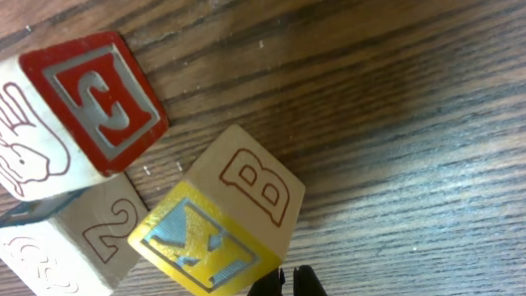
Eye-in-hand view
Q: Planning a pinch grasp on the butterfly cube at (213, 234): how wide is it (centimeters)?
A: approx. 2.9 cm
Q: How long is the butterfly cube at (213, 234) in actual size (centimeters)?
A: approx. 4.1 cm
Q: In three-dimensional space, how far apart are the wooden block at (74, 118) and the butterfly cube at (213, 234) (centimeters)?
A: approx. 3.9 cm
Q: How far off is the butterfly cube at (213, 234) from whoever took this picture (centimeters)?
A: approx. 7.3 cm
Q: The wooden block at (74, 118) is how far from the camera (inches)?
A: approx. 2.7 in
